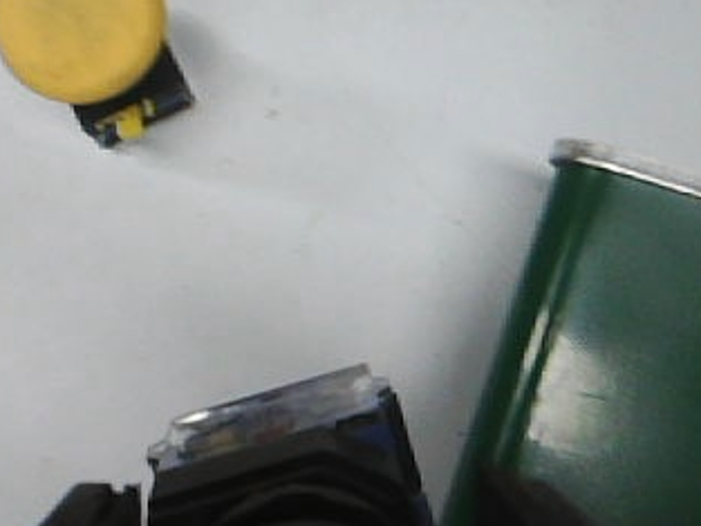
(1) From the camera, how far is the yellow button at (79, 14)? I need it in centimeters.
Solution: 23.9 cm
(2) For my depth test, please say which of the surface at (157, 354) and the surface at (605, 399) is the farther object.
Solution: the surface at (157, 354)
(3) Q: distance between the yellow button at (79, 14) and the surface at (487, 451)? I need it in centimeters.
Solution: 13.2 cm
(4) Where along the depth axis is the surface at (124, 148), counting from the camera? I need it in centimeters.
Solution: 31.3 cm
